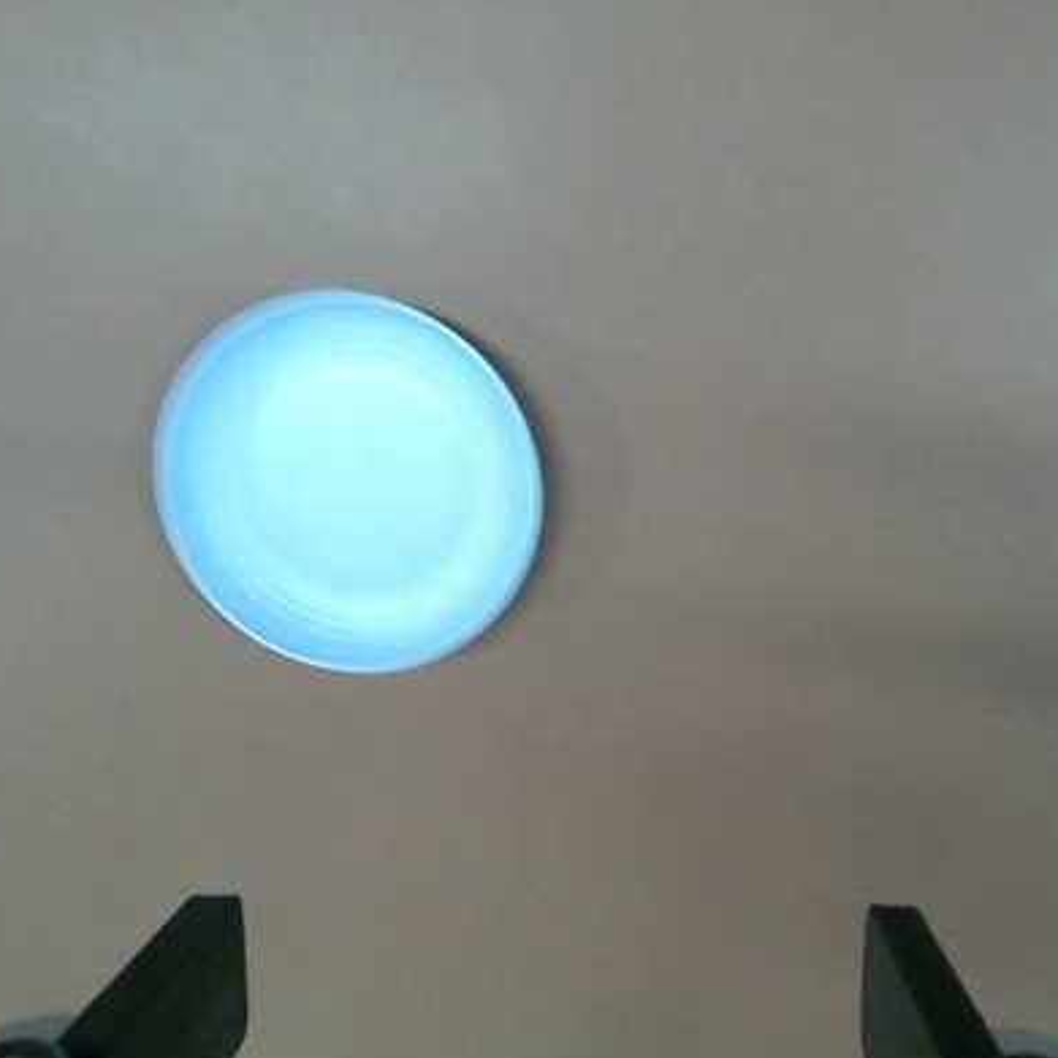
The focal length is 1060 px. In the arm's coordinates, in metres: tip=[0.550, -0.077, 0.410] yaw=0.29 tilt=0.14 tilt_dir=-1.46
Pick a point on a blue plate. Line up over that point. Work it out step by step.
Blue plate: pixel (345, 454)
Spot straight below the gripper: (621, 509)
Offset right in the image ≈ -0.146 m
Offset up in the image ≈ 0.033 m
Image right, in the arm's axes = (cos(yaw), sin(yaw)) = (cos(0.29), sin(0.29)) = (0.958, 0.286)
Image up, in the arm's axes = (-sin(yaw), cos(yaw)) = (-0.286, 0.958)
Move = offset right * image right + offset up * image up = -0.146 * (0.958, 0.286) + 0.033 * (-0.286, 0.958) = (-0.149, -0.010) m
New position = tip + move = (0.550, -0.077) + (-0.149, -0.010) = (0.401, -0.087) m
Length of the move = sqrt((-0.149)^2 + (-0.010)^2) = 0.149 m
Lined up before moving (within 0.02 m)? 0.149 >= 0.02, so no
